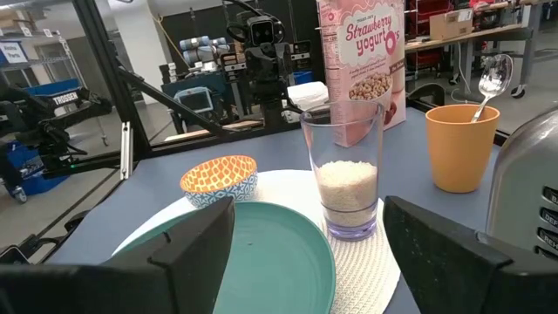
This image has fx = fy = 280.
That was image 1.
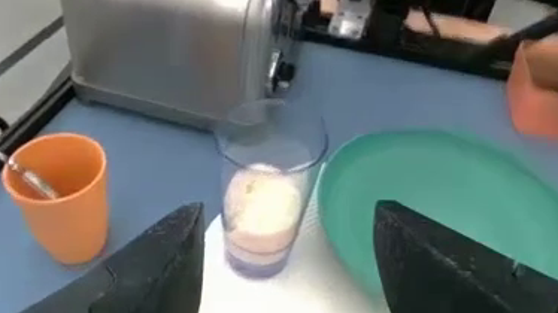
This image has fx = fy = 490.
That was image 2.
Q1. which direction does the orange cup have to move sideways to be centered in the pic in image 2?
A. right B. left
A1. A

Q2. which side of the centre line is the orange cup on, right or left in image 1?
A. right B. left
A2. A

